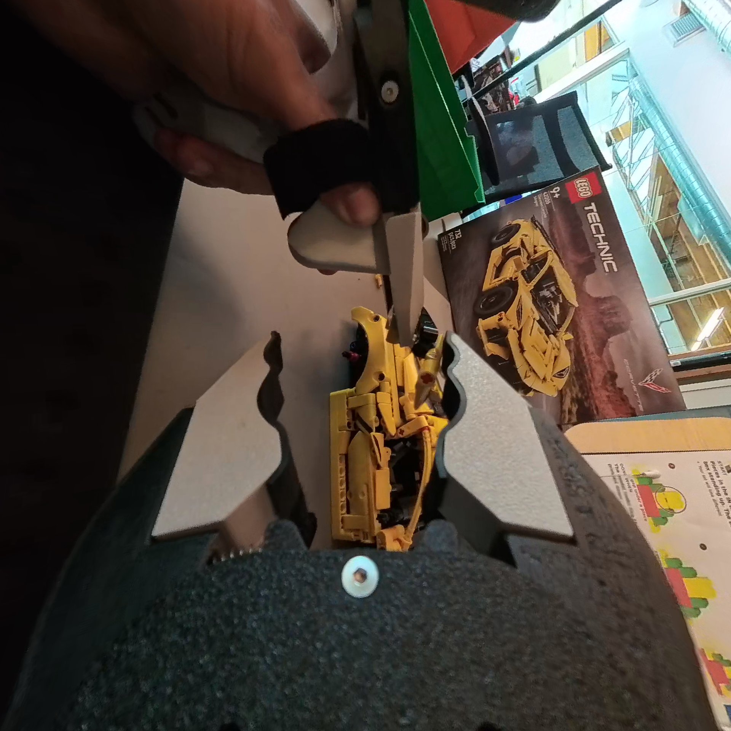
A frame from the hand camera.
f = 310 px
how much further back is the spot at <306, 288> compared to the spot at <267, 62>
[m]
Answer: Approximately 0.143 meters.
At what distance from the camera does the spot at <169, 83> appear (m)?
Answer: Approximately 0.125 meters.
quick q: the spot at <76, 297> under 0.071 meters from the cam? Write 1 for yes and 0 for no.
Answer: 0
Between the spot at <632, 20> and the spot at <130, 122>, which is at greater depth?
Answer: The spot at <632, 20>.
